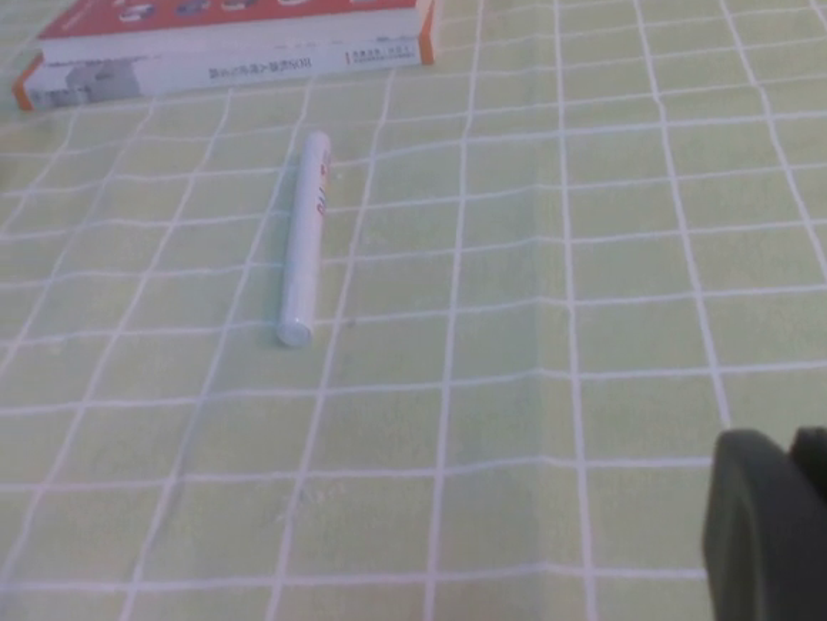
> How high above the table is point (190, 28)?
3.7 cm
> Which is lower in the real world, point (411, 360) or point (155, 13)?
Point (411, 360)
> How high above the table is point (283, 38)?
2.6 cm
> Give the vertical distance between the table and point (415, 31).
2.0 cm
